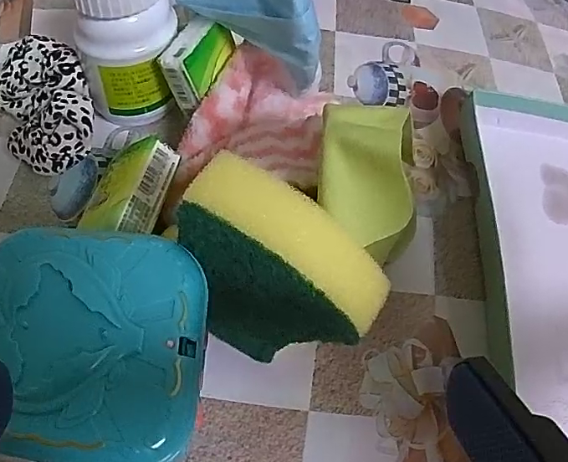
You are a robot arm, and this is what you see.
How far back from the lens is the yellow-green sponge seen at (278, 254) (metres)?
The camera is 0.159 metres from the yellow-green sponge seen at (278, 254).
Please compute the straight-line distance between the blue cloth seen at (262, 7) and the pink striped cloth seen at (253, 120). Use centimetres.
About 6.1 centimetres, straight-line.
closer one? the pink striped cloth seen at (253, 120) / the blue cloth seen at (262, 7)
The blue cloth is closest.
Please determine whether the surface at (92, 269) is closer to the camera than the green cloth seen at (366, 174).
Yes
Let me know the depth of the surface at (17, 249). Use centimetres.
Close to 16.2 centimetres.
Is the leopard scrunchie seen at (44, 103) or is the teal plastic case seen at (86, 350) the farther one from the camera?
The leopard scrunchie, it's more distant.
